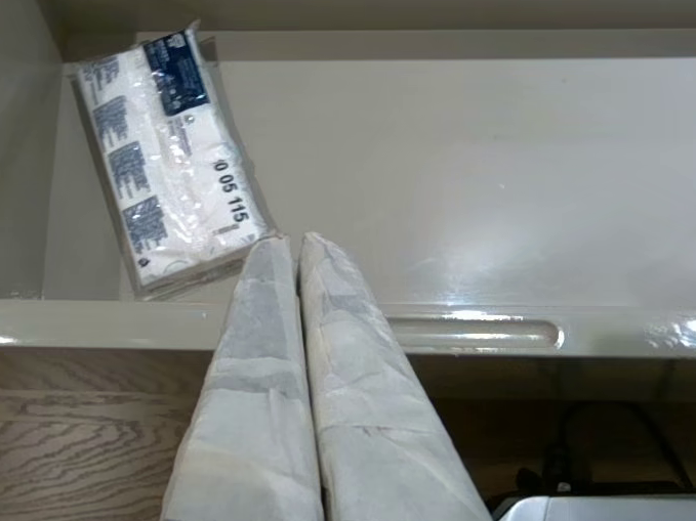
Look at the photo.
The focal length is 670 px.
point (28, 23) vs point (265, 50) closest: Point (28, 23).
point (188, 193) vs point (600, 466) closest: Point (188, 193).
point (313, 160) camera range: 543 millimetres.
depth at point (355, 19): 563 millimetres.
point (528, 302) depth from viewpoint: 528 millimetres.
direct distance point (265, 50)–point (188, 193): 158 millimetres.
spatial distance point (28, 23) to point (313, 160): 235 millimetres.
